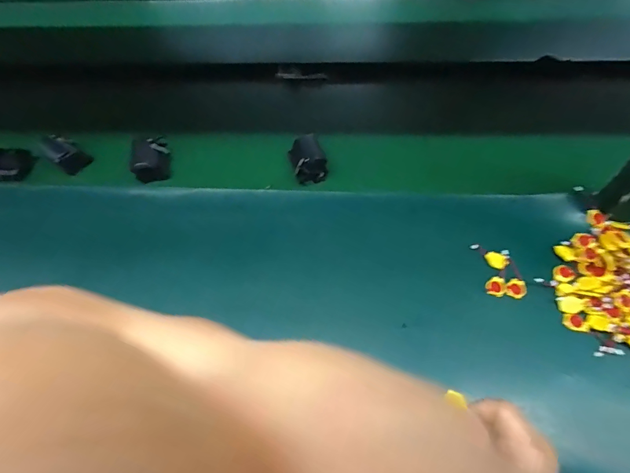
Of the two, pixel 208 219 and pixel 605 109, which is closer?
pixel 208 219

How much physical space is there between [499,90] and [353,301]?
558mm

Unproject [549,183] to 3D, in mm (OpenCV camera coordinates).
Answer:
(341, -77, 510)

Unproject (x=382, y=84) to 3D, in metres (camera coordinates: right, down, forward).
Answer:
(0.142, -0.319, 0.736)

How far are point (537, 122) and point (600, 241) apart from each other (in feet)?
1.120

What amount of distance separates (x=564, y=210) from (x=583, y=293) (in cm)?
12.7

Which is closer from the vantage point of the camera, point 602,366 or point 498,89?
point 602,366

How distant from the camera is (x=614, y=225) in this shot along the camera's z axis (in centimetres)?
46.3

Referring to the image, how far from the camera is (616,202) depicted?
450mm

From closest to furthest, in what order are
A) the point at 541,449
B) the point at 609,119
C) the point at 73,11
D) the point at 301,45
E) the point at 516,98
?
the point at 541,449
the point at 609,119
the point at 516,98
the point at 301,45
the point at 73,11

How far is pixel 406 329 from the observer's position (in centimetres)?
43.4

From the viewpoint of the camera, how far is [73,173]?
1.953 ft

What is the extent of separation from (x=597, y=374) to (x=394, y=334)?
221 mm

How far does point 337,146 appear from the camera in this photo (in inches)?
21.75

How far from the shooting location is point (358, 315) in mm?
454

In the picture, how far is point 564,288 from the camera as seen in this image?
1.399 feet

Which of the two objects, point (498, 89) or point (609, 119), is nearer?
point (609, 119)

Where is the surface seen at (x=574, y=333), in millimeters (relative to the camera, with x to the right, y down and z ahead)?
(301, 112, 406)

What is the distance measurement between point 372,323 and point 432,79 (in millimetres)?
550

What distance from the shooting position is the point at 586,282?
425 millimetres

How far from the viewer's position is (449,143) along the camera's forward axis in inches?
21.75

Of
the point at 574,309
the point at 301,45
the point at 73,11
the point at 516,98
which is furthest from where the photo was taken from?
the point at 73,11

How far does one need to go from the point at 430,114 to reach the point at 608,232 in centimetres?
42.1
